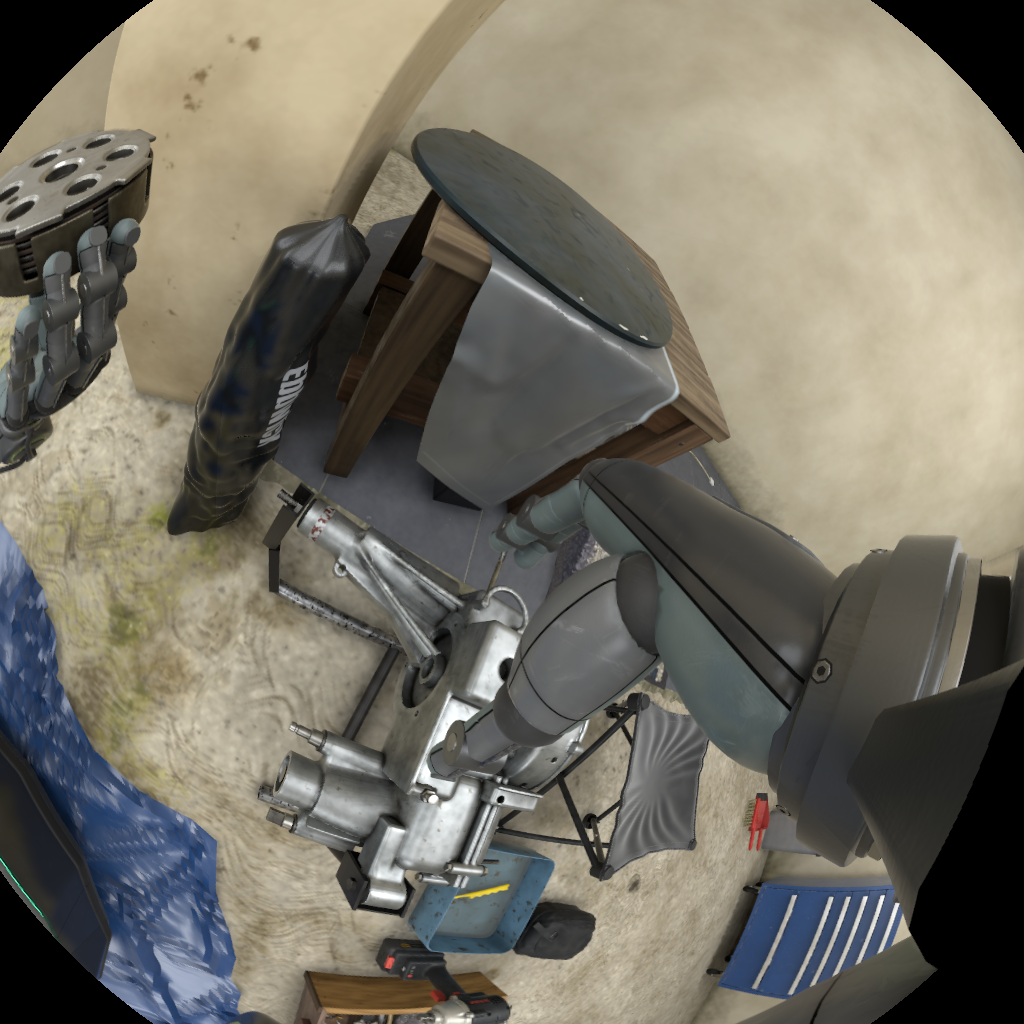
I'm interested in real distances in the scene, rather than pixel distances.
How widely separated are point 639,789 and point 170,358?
3.414 ft

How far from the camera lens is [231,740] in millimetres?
384

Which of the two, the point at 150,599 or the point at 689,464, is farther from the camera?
the point at 689,464

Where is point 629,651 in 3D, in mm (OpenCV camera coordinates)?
(28, 33, 82)

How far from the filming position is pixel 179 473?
45.2cm

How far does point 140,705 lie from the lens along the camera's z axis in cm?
30.8

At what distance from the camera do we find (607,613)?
8.4 centimetres

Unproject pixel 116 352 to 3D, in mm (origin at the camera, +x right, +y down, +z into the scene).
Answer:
(-761, -307, 386)

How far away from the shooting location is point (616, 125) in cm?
82.3

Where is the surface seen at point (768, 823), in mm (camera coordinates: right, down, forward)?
(1414, 1718, 1216)

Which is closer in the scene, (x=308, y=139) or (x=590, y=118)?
(x=308, y=139)

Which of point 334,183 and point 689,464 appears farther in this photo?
point 689,464

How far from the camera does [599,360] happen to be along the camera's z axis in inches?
14.05

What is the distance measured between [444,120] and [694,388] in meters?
1.671

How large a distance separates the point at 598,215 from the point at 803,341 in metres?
1.250

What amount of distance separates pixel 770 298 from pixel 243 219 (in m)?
1.661

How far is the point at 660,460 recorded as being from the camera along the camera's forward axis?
1.925 feet

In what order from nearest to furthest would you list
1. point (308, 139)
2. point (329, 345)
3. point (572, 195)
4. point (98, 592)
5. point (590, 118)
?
point (308, 139), point (98, 592), point (572, 195), point (329, 345), point (590, 118)

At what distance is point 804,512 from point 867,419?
687 millimetres

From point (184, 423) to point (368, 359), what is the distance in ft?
1.193

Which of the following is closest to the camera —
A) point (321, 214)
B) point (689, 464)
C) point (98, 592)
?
point (321, 214)

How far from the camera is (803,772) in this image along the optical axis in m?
0.036

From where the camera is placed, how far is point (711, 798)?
1.021m
